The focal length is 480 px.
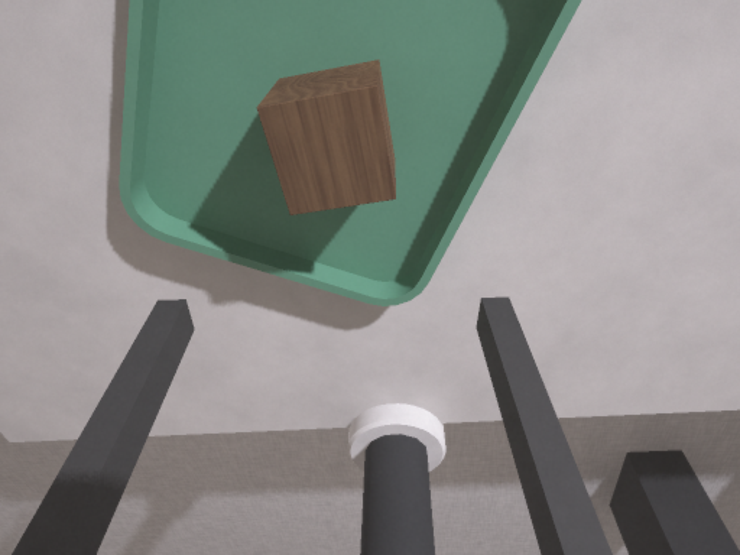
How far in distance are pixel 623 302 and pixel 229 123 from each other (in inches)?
11.81

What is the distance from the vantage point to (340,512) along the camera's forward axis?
169.1cm

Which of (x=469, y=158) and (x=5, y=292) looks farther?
(x=5, y=292)

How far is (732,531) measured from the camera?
1684mm

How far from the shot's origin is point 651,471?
54.26 inches

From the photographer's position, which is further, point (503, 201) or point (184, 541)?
point (184, 541)

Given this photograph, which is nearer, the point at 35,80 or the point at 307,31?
the point at 307,31

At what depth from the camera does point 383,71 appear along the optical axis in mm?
261

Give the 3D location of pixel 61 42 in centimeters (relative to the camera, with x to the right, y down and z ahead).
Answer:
(-16.9, -12.8, 26.0)

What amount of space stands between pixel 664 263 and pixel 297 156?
0.264 metres

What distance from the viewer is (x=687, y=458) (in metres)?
1.451

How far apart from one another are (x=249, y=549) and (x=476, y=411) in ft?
5.983

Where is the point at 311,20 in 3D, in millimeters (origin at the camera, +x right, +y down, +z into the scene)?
(-30, -133, 248)

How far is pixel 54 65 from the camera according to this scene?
26.8 centimetres

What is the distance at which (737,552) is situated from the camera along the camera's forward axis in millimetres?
1185

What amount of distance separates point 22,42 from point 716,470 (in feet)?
6.241

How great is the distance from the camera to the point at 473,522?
1703 mm
